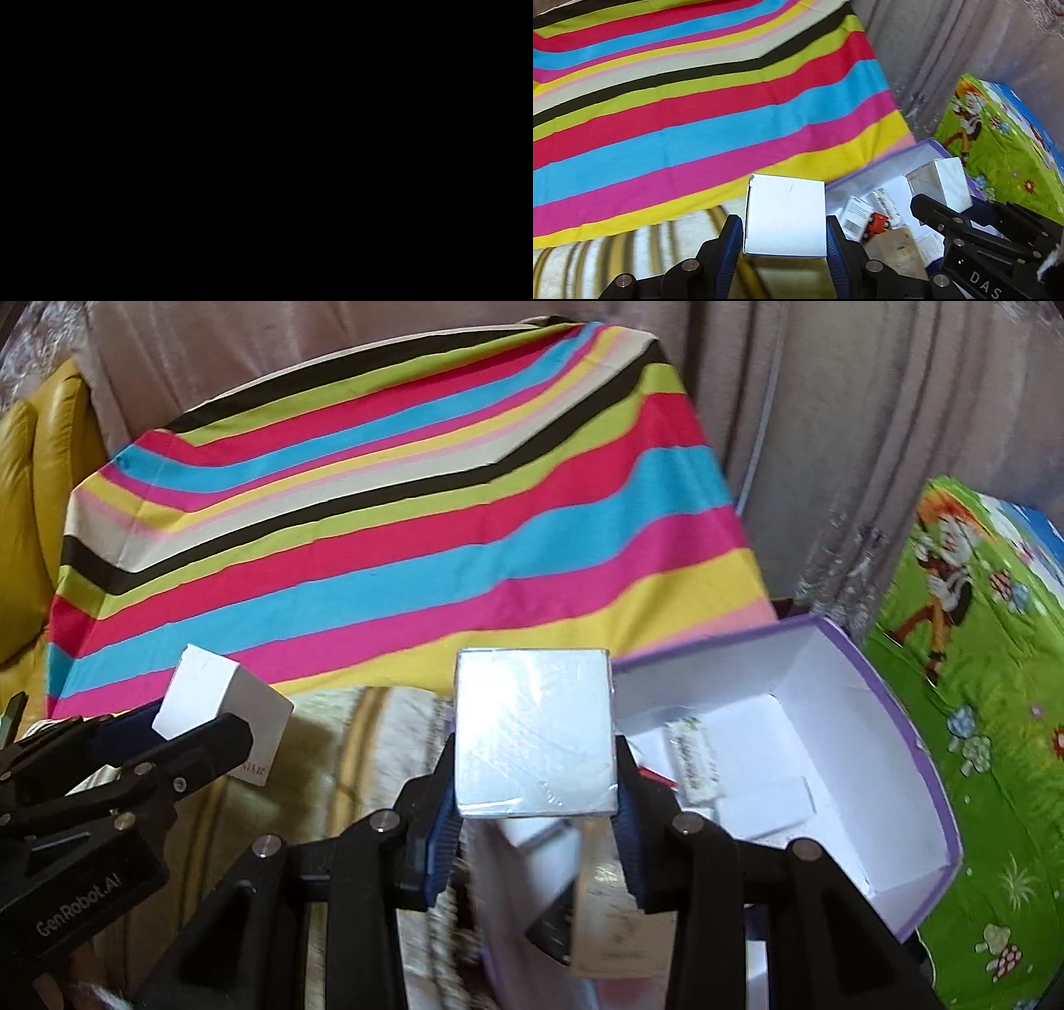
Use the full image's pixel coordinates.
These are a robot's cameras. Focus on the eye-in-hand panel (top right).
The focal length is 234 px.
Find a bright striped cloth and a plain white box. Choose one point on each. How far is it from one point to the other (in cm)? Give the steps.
Bright striped cloth: at (671, 94), depth: about 32.3 cm
Plain white box: at (785, 216), depth: about 10.7 cm
Gap across the image: about 21.2 cm
Depth gap = 32.3 - 10.7 = 21.6 cm
Distance = sqrt(gap across the image^2 + depth gap^2) = sqrt(21.2^2 + 21.6^2) = 30.3 cm
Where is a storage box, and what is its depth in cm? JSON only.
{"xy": [880, 170], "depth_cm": 33.5}
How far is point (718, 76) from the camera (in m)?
0.371
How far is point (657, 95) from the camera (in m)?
0.315
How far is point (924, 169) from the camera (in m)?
0.147
